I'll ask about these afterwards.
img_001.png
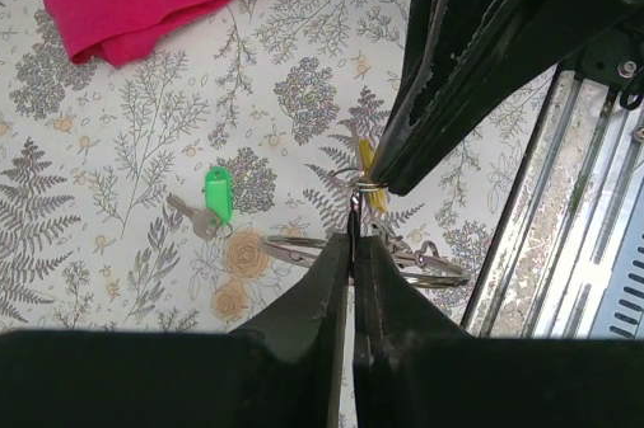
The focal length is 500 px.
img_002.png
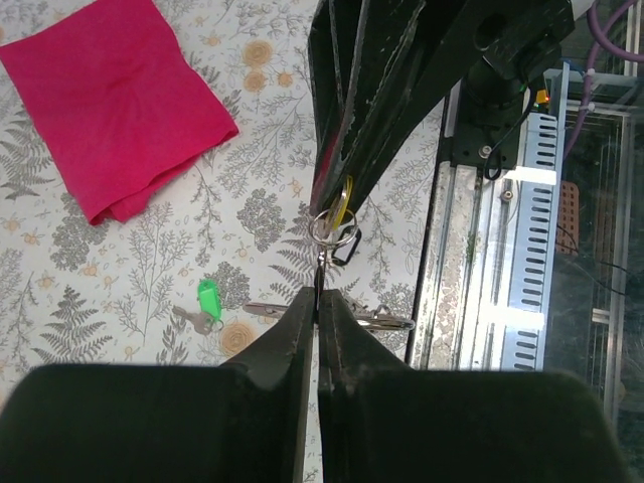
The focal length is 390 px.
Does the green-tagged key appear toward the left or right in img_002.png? left
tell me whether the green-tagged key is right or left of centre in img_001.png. left
